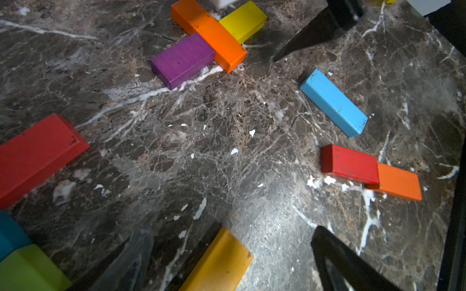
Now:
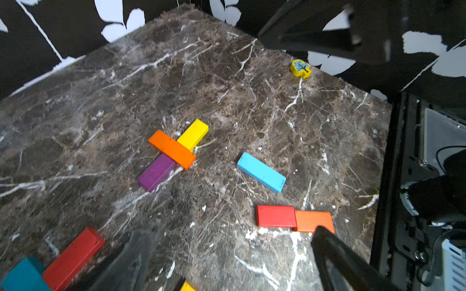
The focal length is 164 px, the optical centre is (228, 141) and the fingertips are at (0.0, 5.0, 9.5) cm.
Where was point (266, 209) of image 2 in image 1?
[343, 152]
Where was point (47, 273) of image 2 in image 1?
out of view
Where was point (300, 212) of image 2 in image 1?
[384, 166]
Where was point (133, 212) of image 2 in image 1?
[140, 112]
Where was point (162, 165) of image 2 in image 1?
[195, 50]
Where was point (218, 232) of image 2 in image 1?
[271, 170]
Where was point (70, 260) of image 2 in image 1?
[21, 161]
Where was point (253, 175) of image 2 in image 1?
[325, 104]
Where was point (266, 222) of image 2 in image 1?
[342, 169]
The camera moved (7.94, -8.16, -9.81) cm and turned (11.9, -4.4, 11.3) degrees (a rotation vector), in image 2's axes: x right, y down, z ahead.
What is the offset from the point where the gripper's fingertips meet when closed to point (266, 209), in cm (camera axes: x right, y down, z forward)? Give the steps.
Same point in image 1: (343, 152)
Lens distortion: small
Corrected for the turn = (343, 152) rotated by (-11.9, 4.4, -11.3) degrees = (369, 162)
Shift in x = 369 - 266 = 103 px
Pixels from centre = 369 - 228 = 141 px
Depth = (focal length * move right - pixels from centre * move ahead) / shift = (164 * 7.94 - 141 * (-9.81)) / 103 = (1302.16 - (-1383.21)) / 103 = 2685.37 / 103 = 26.1 cm
Right of the camera ~ 6.0 cm
Down from the camera ~ 10.2 cm
From the fingertips = (right, down, depth) - fingertips = (6.0, 10.2, 26.1) - (0.0, 5.0, 9.5) = (6.0, 5.2, 16.6) cm
Would the fingertips close on that exact spot? no
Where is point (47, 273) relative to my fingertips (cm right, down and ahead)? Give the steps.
Same point in image 1: out of view, so can't triangulate
Estimated depth ~ 20.0 cm
Right of the camera ~ -22.2 cm
Down from the camera ~ 15.3 cm
From the fingertips = (right, down, depth) - fingertips = (-22.2, 15.3, 20.0) - (0.0, 5.0, 9.5) = (-22.2, 10.3, 10.5) cm
Would the fingertips close on that exact spot? no
